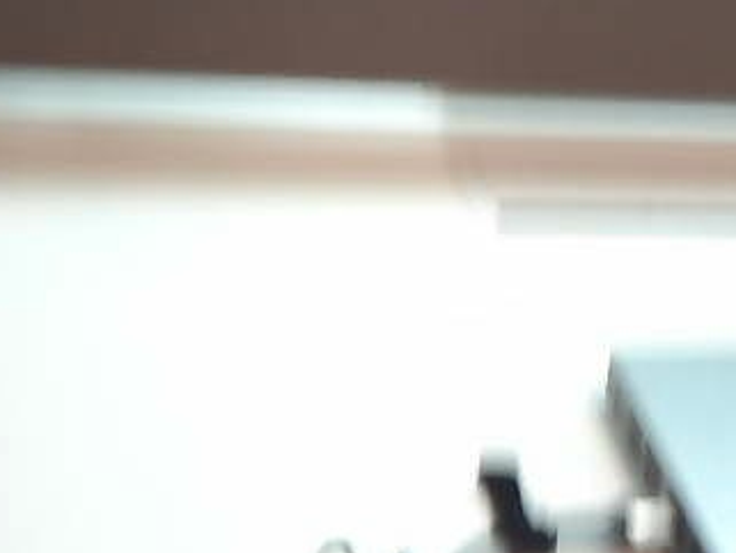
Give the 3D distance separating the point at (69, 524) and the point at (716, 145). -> Around 18.7 in.
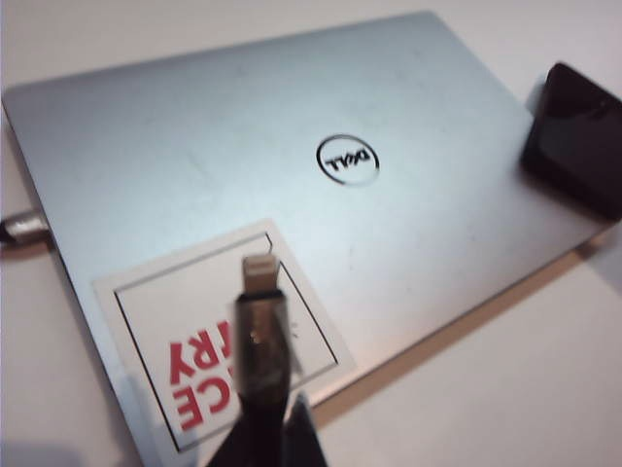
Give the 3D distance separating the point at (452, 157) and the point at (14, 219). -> Around 10.0 in.
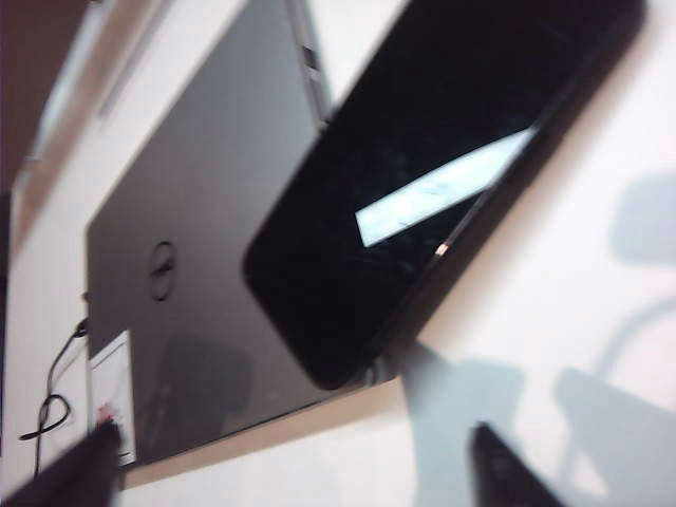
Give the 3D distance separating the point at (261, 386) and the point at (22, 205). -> Around 33.4 in.
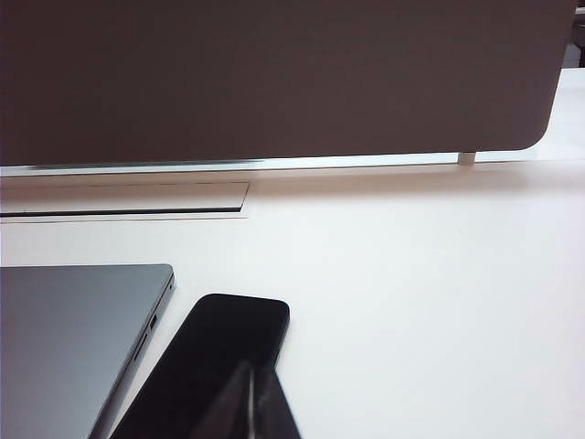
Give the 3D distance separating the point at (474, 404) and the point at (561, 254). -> Around 8.6 in.
